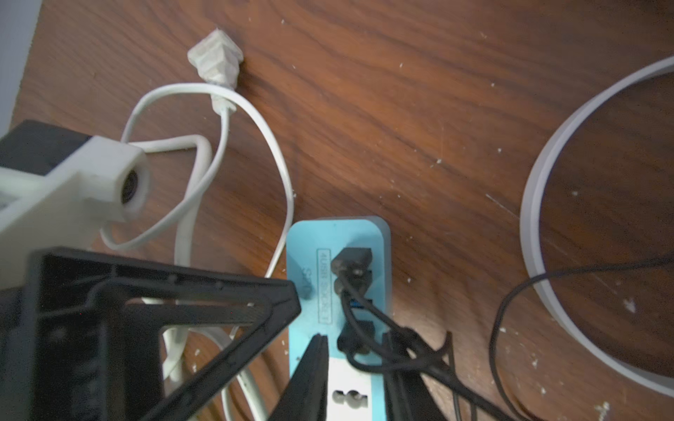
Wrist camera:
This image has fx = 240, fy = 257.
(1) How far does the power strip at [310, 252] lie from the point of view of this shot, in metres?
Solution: 0.108
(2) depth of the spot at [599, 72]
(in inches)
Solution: 4.3
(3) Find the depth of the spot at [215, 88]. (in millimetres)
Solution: 141
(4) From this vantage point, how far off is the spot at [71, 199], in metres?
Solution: 0.103
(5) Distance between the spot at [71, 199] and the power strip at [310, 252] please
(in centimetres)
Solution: 10.6
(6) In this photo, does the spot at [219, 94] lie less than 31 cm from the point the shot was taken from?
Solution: yes
